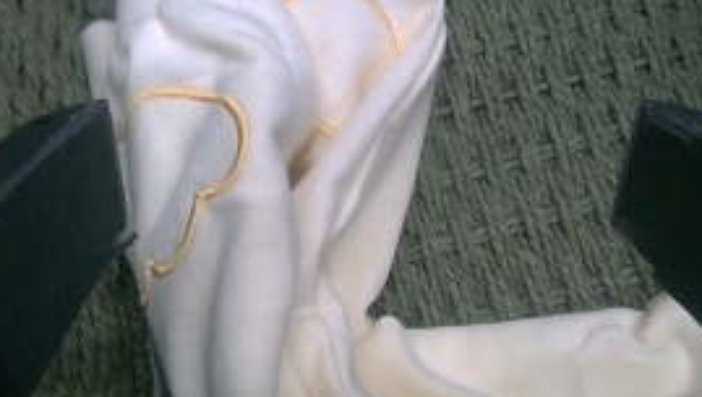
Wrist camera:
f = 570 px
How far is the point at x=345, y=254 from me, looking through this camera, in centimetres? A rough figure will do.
18 centimetres, roughly.
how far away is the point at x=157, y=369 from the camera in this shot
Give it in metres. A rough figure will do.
The camera is 0.19 metres from the point at x=157, y=369.
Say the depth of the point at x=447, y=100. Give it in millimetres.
Depth: 208 millimetres.
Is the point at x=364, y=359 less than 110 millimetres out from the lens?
No
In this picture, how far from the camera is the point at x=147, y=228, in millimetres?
144 millimetres, roughly.
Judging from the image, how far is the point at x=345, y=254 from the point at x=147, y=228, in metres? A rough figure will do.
About 0.06 metres apart.
